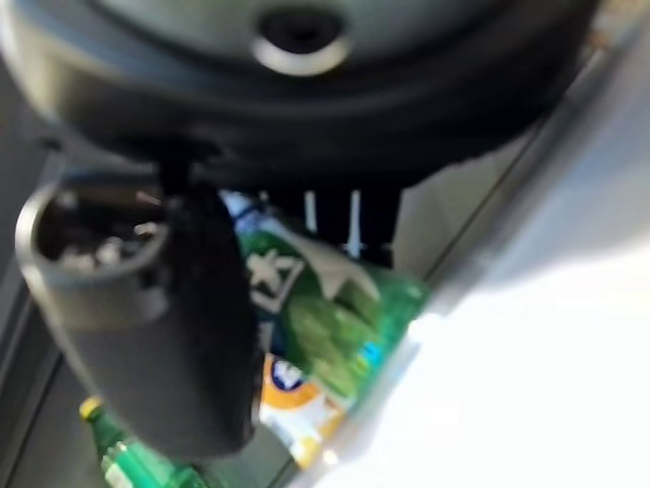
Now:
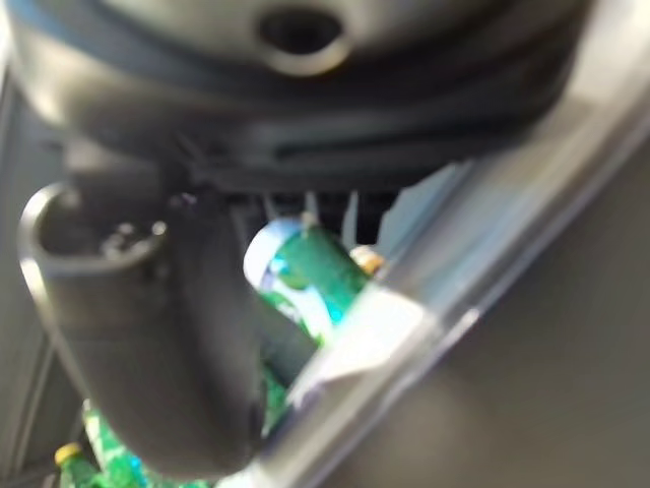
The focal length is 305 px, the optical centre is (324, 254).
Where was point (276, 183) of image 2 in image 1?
on the gripper
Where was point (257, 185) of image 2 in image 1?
on the gripper
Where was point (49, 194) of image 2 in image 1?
on the gripper
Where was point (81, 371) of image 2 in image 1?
on the gripper
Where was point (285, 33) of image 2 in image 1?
on the gripper
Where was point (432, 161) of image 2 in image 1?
on the gripper
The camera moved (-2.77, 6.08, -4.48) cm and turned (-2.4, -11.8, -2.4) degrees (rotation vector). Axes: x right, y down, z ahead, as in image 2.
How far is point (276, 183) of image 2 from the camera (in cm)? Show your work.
Same point in image 1: it moves with the camera, so can't triangulate
Depth ~ 6.6 cm
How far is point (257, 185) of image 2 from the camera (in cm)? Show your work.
Same point in image 1: it moves with the camera, so can't triangulate
Depth ~ 6.6 cm
